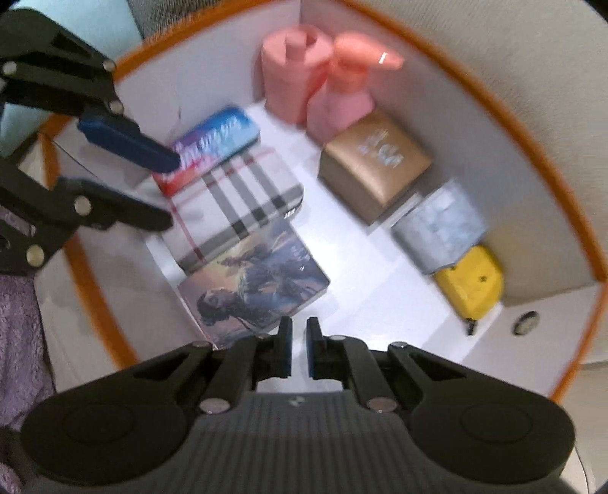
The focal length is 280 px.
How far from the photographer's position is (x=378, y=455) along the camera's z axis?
1.62 inches

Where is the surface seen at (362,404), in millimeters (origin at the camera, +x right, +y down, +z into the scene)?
(13, 32, 55)

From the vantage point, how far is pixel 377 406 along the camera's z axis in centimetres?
5.4

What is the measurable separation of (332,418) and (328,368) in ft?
0.15

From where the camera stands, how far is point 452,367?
0.226 feet

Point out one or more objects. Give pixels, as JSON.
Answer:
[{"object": "plaid tin", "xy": [243, 205]}, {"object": "picture book", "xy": [253, 281]}, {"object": "blue-red tin", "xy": [215, 146]}, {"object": "pink jar", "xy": [293, 65]}, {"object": "brown box", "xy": [374, 163]}, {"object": "orange-rimmed white box", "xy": [540, 152]}]

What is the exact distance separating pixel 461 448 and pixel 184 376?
6.5 cm

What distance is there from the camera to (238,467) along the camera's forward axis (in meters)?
0.04

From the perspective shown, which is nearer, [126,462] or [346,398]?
[126,462]

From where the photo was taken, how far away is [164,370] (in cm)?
7.0

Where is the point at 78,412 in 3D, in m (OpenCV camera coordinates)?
(-0.051, 0.035, 0.043)

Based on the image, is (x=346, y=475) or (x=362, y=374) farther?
(x=362, y=374)

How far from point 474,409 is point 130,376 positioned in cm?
8.3

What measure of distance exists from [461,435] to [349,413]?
0.02 m

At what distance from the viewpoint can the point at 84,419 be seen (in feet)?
0.14

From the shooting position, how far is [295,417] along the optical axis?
5.1 centimetres

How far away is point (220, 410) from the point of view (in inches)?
2.07
